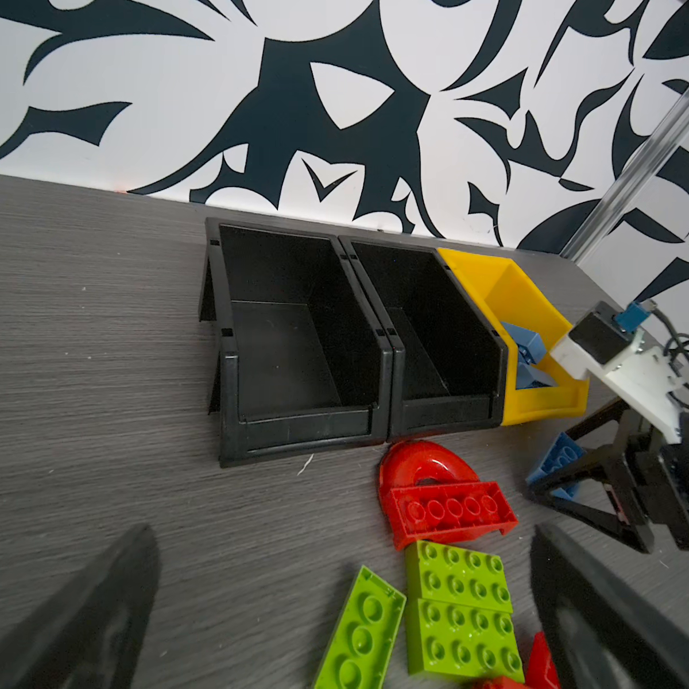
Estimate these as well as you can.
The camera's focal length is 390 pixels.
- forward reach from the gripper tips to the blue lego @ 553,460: 0.188 m
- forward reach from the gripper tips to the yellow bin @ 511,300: 0.363 m
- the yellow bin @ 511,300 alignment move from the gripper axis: right by 0.212 m, down by 0.089 m
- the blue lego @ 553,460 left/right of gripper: right
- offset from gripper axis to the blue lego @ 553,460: right by 0.189 m, down by 0.157 m
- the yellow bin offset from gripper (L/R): right by 0.212 m
